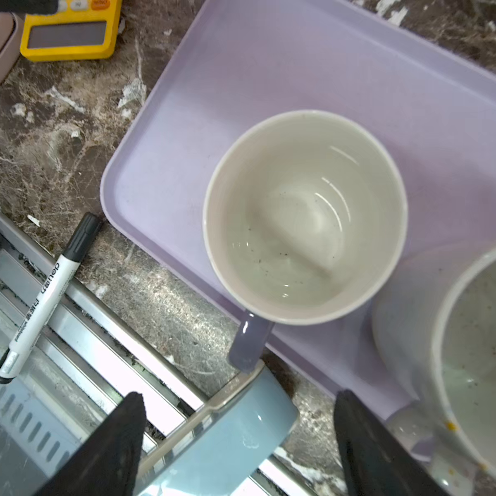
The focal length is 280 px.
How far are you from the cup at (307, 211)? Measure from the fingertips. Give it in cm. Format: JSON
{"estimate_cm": 14}

